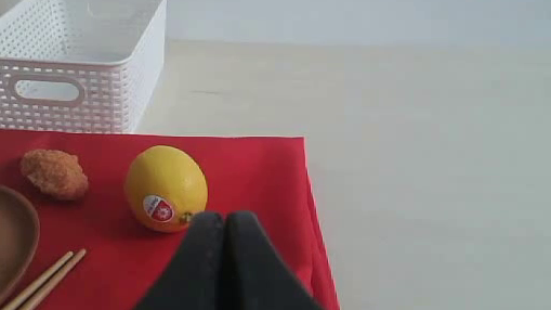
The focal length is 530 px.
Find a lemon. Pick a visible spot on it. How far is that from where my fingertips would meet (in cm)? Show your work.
Where the fingertips would meet: at (227, 251), depth ≈ 12.0 cm
Lemon: at (165, 189), depth ≈ 36.3 cm
Ahead = object depth − fingertip depth = 36.3 − 12.0 = 24.3 cm
Right of the fingertips ≈ -3.9 cm
Down from the fingertips ≈ 2.6 cm
Total distance = √(ahead² + right² + down²) = √(24.3² + (-3.9)² + 2.6²) = 24.7 cm
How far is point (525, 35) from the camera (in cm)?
67.2
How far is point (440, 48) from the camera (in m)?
0.690
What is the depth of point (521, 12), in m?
0.657
